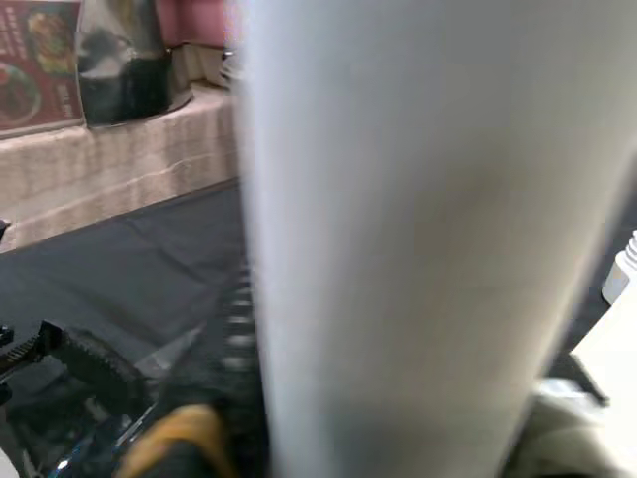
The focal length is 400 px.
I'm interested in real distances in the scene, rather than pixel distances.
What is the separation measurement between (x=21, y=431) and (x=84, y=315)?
0.326ft

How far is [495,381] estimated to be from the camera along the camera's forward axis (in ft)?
0.200

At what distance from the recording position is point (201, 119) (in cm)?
81.5

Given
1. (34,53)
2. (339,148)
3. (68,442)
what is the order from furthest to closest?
(34,53)
(68,442)
(339,148)

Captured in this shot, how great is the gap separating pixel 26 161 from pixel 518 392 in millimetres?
759

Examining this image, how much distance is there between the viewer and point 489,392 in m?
0.062

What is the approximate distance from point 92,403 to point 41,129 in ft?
1.826

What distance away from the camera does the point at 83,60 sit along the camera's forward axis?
64.3cm

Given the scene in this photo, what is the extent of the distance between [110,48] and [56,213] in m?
0.292

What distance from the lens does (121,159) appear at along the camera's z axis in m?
0.734

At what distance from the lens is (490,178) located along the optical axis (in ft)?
0.151

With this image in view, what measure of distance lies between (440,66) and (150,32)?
803mm

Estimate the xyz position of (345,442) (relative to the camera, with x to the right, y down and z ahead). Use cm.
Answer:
(0.5, 3.6, 6.9)

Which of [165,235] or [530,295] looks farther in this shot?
[165,235]

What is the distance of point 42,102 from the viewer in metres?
0.636

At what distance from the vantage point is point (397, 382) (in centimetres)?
6.2

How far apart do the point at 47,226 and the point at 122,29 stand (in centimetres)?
35.4

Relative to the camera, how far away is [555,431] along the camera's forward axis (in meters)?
0.067

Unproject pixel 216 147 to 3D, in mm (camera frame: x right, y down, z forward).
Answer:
(-214, -180, 863)

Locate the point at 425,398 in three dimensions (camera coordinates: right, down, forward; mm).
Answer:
(17, 26, 63)

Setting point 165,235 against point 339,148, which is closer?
point 339,148

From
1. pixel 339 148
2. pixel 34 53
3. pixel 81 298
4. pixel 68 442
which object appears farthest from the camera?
pixel 34 53

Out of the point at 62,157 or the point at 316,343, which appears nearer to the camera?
the point at 316,343
